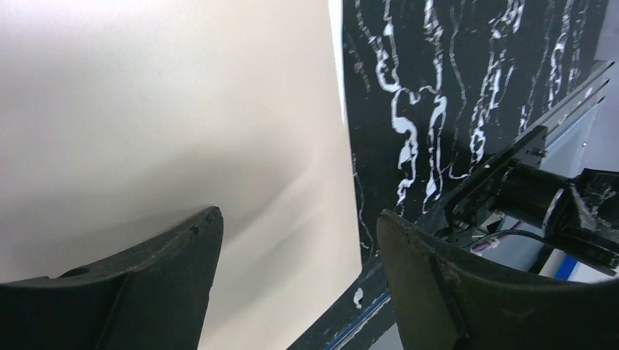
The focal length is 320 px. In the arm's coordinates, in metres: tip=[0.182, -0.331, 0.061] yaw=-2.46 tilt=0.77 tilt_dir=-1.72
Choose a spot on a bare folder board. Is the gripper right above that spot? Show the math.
Bare folder board: pixel (171, 116)
Spot straight below the gripper: (260, 189)
Error right in the picture ≈ -0.042 m
Error up in the picture ≈ 0.045 m
Picture right, in the arm's axes = (cos(yaw), sin(yaw)) = (cos(-2.46), sin(-2.46)) = (-0.777, -0.630)
Picture up, in the arm's axes = (-sin(yaw), cos(yaw)) = (0.630, -0.777)
Move = error right · picture right + error up · picture up = -0.042 · (-0.777, -0.630) + 0.045 · (0.630, -0.777) = (0.061, -0.009) m
Target = tip + move = (0.182, -0.331) + (0.061, -0.009) = (0.243, -0.340) m
Length of the move = √(0.061² + (-0.009)²) = 0.062 m
Lined up (within 0.02 m)? 0.062 ≥ 0.02, so no
